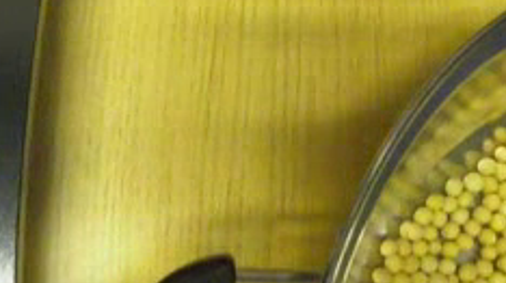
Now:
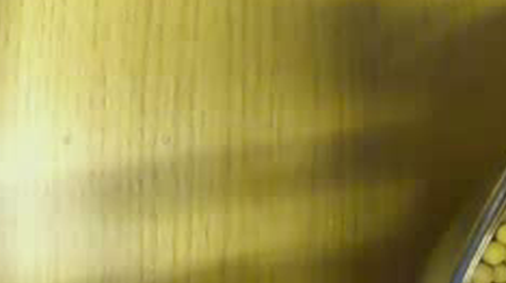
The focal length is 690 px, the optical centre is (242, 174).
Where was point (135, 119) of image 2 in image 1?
[196, 207]
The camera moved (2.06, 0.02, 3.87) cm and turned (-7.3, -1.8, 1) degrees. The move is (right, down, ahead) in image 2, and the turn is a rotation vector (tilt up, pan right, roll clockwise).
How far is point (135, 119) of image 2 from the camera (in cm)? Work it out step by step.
Same point in image 1: (196, 207)
Lens distortion: too large to triangulate
Depth ~ 18.0 cm
